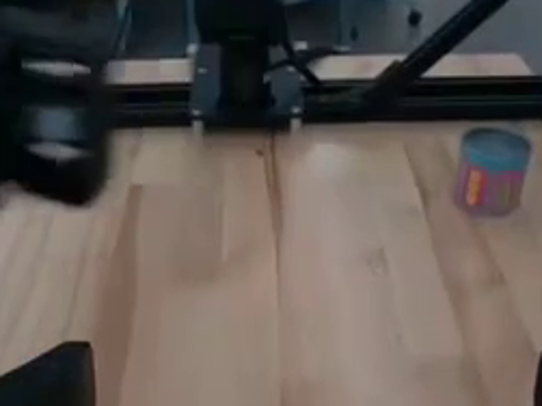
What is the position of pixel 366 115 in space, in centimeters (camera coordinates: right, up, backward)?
(10.6, 9.6, -79.5)

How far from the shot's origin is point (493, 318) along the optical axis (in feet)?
1.737

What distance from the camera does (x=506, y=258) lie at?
591mm

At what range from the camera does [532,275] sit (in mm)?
572

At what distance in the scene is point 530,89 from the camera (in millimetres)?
830

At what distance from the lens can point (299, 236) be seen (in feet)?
2.021

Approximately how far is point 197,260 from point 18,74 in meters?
0.404

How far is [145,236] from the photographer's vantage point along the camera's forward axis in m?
0.617

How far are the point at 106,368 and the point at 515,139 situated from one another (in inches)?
16.29

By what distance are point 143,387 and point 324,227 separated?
232 millimetres

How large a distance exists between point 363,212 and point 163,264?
0.629 ft

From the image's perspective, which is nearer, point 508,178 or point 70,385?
point 70,385

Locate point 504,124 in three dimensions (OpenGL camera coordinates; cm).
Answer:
(26.2, 8.7, -79.6)

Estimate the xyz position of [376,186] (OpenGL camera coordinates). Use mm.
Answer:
(102, 14, -684)

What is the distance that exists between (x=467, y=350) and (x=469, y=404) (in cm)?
5.2

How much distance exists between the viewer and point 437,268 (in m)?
0.580

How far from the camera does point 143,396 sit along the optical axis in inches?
18.35

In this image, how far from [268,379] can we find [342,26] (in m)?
3.119

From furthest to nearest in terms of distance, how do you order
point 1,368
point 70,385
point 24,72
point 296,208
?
point 296,208 → point 1,368 → point 24,72 → point 70,385

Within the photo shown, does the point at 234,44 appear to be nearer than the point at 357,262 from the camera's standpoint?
No

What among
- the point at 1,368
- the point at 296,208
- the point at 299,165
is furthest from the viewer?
the point at 299,165

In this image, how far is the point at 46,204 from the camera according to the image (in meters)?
0.661
